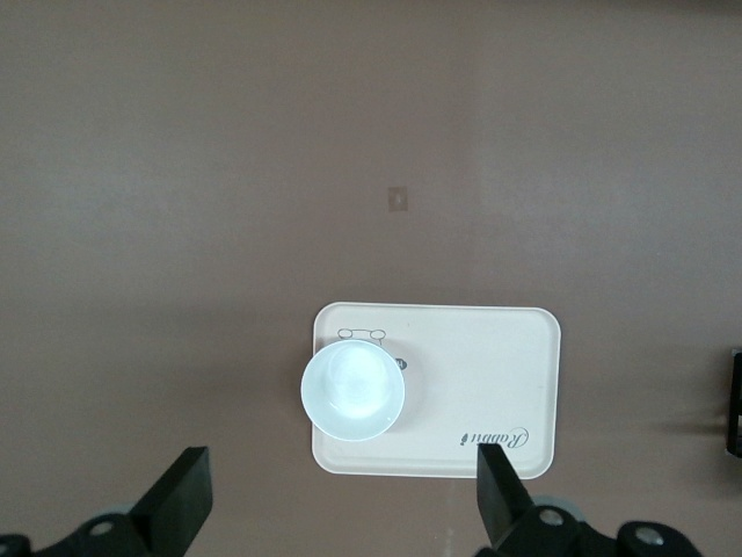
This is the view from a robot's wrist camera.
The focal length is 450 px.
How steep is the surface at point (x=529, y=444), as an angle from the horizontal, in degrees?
1
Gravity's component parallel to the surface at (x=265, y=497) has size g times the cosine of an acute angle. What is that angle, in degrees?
90
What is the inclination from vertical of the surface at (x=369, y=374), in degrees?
79
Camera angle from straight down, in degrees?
4
